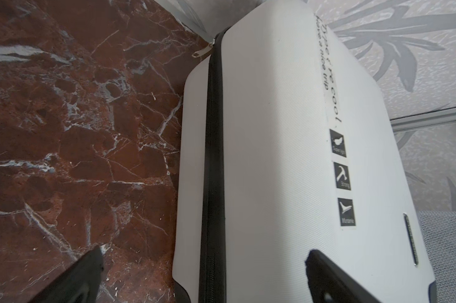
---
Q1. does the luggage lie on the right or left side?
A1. Right

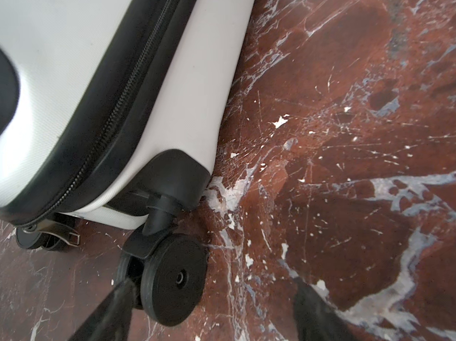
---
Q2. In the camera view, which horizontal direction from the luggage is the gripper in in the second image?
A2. Right

